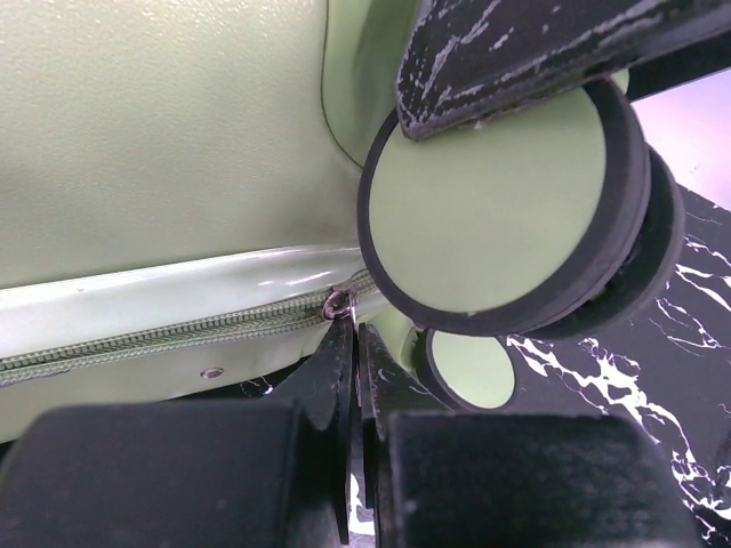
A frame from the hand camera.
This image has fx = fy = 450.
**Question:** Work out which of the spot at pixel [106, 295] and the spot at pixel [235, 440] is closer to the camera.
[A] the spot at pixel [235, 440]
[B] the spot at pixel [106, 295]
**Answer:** [A]

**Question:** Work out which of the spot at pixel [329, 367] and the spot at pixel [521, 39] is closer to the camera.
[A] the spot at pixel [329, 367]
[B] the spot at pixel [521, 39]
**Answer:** [B]

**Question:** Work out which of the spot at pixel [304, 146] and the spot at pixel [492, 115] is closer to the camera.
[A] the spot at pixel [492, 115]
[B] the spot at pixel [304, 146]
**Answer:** [A]

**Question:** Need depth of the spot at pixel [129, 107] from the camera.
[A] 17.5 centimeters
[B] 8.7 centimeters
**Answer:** [B]

